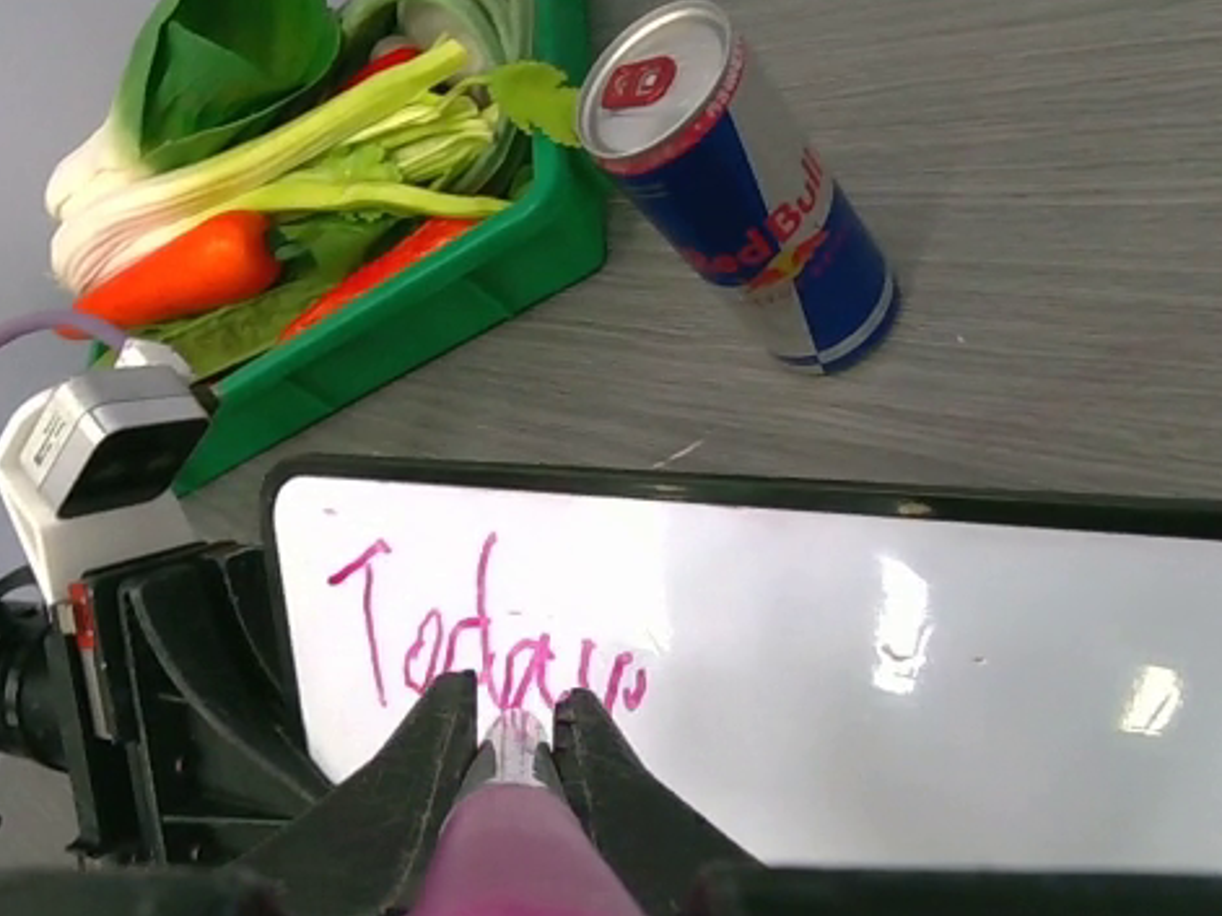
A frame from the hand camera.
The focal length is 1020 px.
Which has the larger distance to the camera, the can or the whiteboard? Answer in JSON. -> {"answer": "can"}
With the gripper opened to 2.7 centimetres, will the can fit between the fingers? Answer in JSON. -> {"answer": false}
What is the Euclidean distance between the can at (x=694, y=131) and the whiteboard at (x=867, y=688) (cm)? Answer in JSON. -> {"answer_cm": 16.0}
